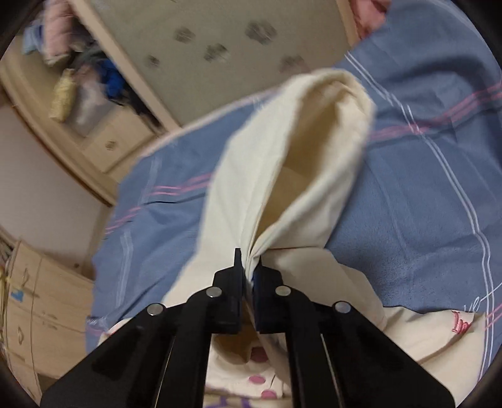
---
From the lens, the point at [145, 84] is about 524 mm away.
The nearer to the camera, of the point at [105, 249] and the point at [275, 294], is the point at [275, 294].
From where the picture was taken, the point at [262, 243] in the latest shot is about 108 mm away.
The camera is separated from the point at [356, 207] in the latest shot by 203 mm.
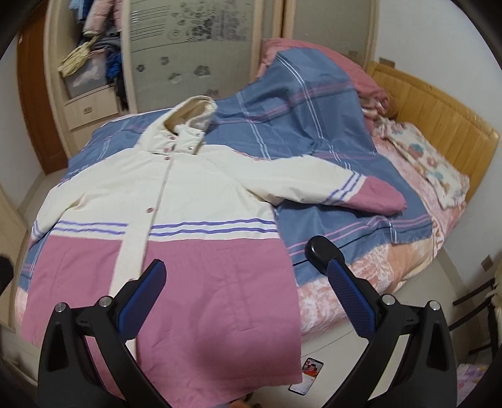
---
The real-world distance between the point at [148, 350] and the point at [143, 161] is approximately 472 mm.
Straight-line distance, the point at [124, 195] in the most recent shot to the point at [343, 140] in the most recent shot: 827 mm.
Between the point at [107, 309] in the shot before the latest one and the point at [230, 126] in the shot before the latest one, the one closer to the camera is the point at [107, 309] in the shot before the latest one.
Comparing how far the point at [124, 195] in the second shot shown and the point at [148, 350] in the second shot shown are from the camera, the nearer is the point at [148, 350] in the second shot shown.
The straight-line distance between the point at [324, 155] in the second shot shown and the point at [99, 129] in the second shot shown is 1123 mm.
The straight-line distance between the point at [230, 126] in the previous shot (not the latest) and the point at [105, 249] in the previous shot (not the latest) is 431 mm.
